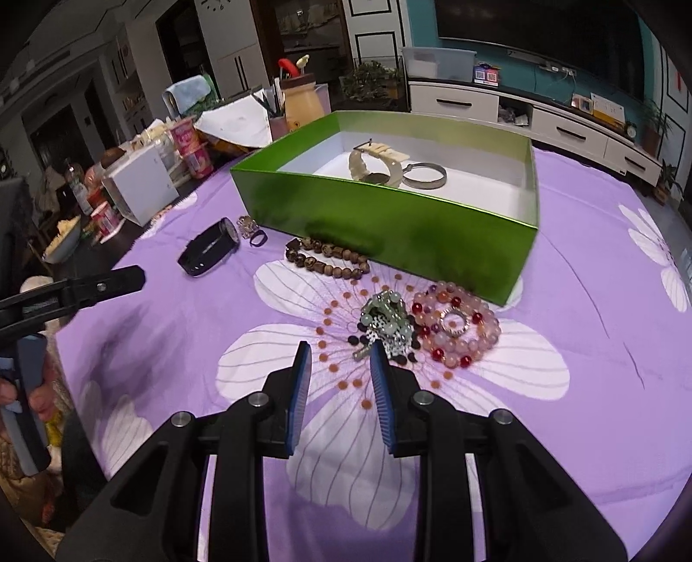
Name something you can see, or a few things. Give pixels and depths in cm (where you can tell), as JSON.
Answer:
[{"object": "metal bangle", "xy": [424, 176]}, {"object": "dark watch", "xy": [209, 253], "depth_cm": 24.4}, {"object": "green box", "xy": [389, 225], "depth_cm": 18.4}, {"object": "cream watch", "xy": [373, 162]}, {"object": "pink bead bracelet", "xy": [458, 324]}]

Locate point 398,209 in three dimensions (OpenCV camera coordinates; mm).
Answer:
(37, -48, 169)

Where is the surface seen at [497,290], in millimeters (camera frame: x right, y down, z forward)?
(110, 6, 166)

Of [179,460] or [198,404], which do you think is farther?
[198,404]

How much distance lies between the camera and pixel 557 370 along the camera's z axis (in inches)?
5.16

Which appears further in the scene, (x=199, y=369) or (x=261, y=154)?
(x=261, y=154)

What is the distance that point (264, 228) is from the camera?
0.28 metres

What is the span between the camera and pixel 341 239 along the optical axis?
0.23m

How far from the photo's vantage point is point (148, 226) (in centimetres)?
36.6

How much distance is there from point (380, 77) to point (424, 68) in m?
0.36

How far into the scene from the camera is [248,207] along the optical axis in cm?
27.4

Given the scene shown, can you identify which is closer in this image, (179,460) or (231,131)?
(179,460)

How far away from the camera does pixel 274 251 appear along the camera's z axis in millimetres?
254

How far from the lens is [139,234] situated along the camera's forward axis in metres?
0.36

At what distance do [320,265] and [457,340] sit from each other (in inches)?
4.86

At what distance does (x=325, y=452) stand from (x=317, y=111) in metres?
0.47

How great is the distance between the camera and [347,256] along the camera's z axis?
22.7 cm

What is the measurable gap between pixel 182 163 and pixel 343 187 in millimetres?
469
